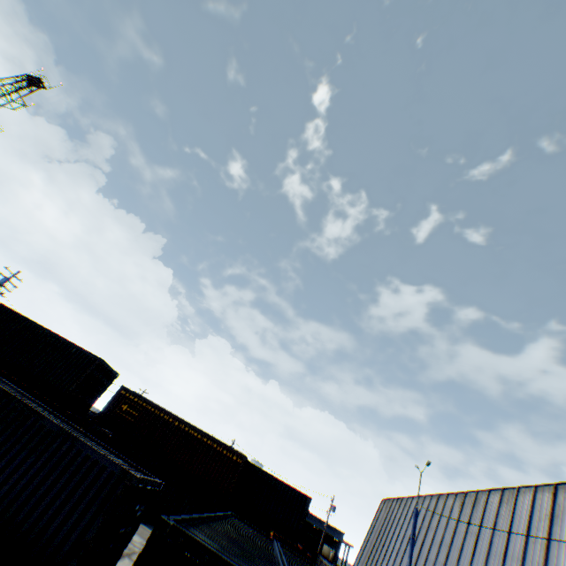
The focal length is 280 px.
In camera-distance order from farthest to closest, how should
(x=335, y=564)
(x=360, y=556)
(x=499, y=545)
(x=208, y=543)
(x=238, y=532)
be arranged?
(x=360, y=556) > (x=335, y=564) > (x=499, y=545) > (x=238, y=532) > (x=208, y=543)

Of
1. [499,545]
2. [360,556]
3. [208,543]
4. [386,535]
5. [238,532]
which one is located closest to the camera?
[208,543]

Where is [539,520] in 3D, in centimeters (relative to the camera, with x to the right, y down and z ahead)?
(1345, 1247, 1487)

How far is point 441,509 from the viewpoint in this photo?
2348cm

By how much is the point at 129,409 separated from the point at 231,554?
69.3 feet

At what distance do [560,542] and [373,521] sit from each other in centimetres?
2938

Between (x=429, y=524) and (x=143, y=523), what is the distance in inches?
895

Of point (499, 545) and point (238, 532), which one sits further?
point (499, 545)

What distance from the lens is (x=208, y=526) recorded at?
743cm

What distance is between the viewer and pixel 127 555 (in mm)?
11945

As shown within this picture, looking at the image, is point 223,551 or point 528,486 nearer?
point 223,551

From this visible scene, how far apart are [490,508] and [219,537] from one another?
828 inches

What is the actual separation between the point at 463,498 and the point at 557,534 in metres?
9.37

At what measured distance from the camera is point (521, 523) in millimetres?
15734

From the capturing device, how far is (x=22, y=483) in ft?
24.4

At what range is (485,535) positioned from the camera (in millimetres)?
17656

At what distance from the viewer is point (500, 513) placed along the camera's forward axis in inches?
693

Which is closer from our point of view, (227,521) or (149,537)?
(149,537)

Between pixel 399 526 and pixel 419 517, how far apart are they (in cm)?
416

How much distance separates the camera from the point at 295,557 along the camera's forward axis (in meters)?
12.8

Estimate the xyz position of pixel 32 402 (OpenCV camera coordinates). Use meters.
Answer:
(-9.37, 4.48, 10.58)

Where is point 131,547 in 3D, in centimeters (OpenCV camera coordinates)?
(-693, 1211, 1294)

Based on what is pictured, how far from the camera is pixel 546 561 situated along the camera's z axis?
1328 centimetres
